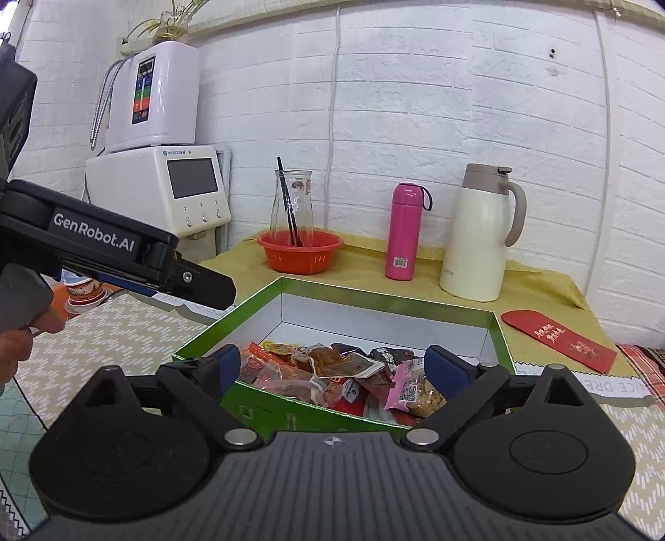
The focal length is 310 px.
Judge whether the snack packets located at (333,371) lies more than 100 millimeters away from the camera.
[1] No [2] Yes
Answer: 2
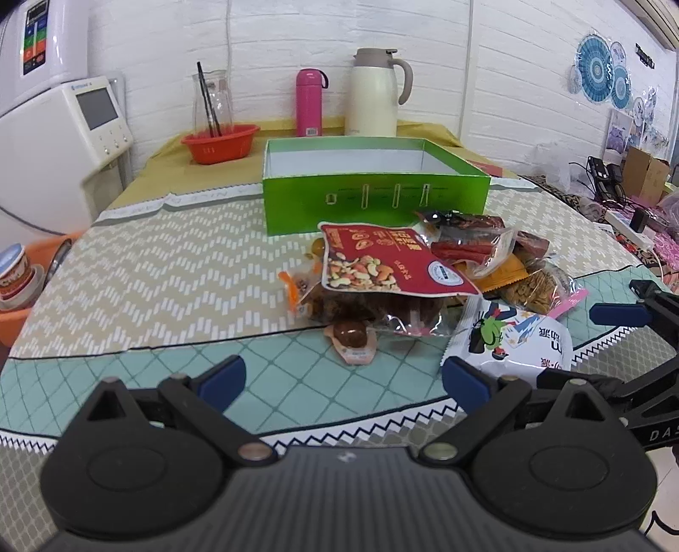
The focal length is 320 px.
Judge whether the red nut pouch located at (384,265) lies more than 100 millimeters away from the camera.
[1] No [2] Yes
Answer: 2
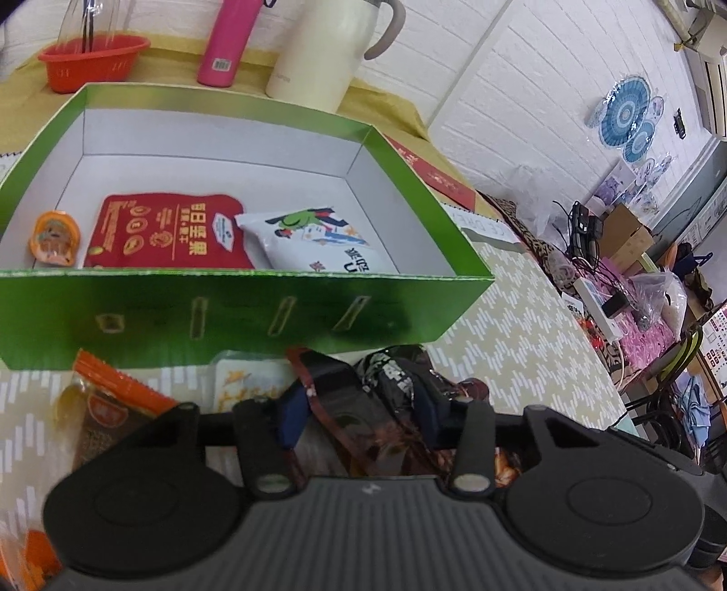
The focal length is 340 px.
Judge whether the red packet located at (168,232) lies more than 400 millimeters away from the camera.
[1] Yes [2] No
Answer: 2
